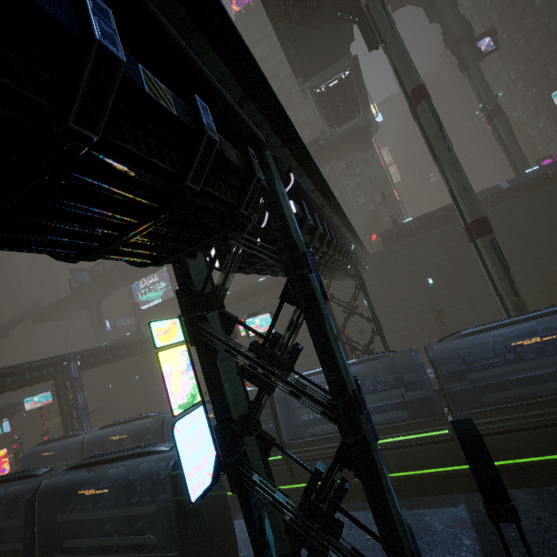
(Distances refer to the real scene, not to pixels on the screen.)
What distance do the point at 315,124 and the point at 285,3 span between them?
2674cm

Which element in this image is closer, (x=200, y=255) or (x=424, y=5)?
(x=200, y=255)

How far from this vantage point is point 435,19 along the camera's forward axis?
104ft

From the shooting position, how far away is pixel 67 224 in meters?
3.16

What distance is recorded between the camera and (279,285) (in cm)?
3466

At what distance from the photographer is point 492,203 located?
88.9 feet

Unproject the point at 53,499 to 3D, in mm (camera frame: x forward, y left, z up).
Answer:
(12742, 10293, -10134)

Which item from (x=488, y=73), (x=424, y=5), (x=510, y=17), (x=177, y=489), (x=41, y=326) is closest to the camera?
(x=177, y=489)

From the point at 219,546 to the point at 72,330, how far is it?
8615 cm

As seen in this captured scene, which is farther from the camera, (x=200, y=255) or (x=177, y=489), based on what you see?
(x=177, y=489)

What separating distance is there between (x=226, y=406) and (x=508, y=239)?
101 ft

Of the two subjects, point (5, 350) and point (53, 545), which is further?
point (5, 350)

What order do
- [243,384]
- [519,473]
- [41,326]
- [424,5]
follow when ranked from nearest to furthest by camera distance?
[243,384], [519,473], [424,5], [41,326]

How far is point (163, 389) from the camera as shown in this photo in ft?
133

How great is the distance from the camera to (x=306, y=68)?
1003 inches

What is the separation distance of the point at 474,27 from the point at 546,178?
5489 centimetres

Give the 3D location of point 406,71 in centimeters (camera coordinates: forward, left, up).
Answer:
(1744, -804, 1294)

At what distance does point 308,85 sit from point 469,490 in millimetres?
33270

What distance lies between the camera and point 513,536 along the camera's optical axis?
374 inches

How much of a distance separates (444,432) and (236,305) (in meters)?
27.9

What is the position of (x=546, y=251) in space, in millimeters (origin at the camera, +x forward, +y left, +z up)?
(25125, -24222, 2473)

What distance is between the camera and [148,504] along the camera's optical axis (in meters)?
10.7

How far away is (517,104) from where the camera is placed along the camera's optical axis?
184 ft
